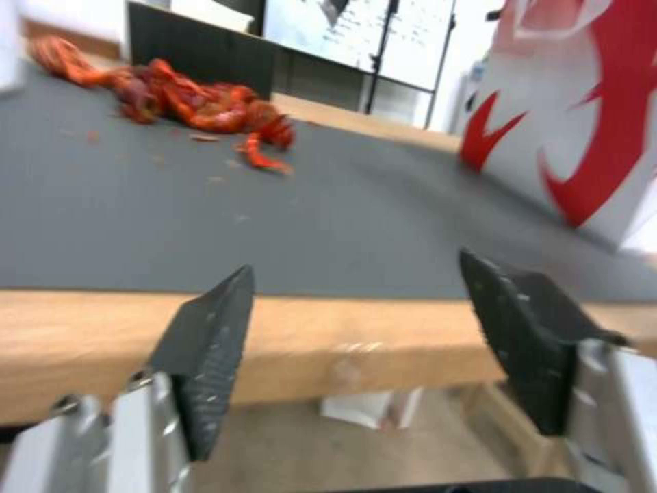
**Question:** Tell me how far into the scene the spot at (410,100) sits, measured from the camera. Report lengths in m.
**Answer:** 3.112 m

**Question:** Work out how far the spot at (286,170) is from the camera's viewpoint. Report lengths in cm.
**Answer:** 30.8 cm

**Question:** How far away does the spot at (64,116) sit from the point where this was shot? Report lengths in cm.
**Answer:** 26.8 cm

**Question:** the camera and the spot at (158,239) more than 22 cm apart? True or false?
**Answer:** false

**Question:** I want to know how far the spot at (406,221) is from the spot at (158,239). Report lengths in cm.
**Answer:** 19.8 cm

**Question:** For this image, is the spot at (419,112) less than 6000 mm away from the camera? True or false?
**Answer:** true

